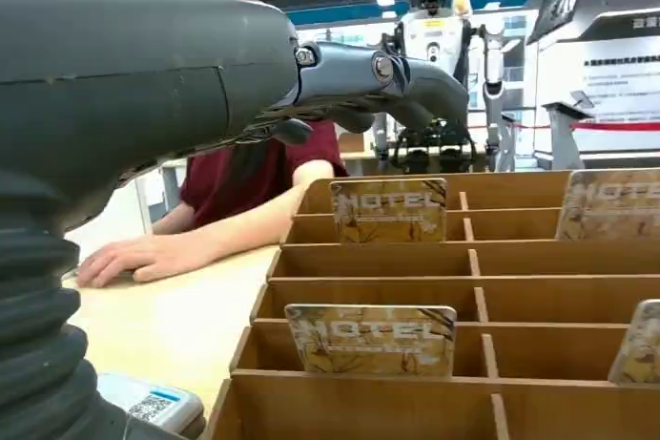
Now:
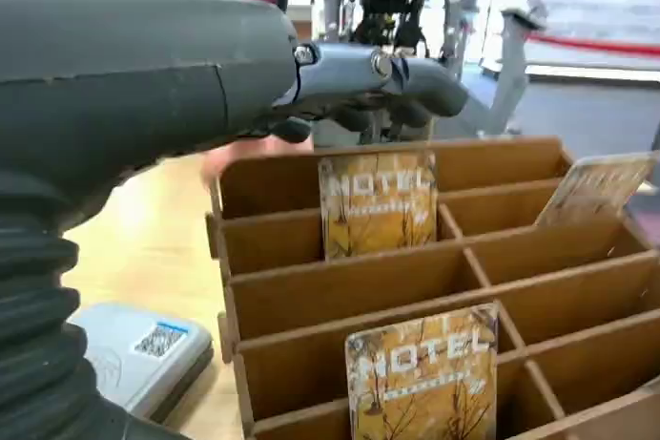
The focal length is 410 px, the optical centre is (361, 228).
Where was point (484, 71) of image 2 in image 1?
[537, 162]
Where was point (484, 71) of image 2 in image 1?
[538, 162]
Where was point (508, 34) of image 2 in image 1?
[555, 125]
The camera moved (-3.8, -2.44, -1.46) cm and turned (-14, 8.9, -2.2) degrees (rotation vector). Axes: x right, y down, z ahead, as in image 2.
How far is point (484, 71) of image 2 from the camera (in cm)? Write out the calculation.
In image 1: (537, 162)
Lens distortion: small
Without the rotation = (537, 162) rotated by (14, -8.9, 2.2) degrees = (479, 65)
Shift in y = 65 - 71 = -6 px, too small to triangulate
Depth ≈ 376.8 cm
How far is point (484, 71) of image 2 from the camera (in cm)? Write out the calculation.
In image 1: (538, 162)
Lens distortion: small
Without the rotation = (538, 162) rotated by (14, -8.9, 2.2) degrees = (480, 65)
Shift in y = 65 - 71 = -6 px, too small to triangulate
Depth ≈ 376.7 cm
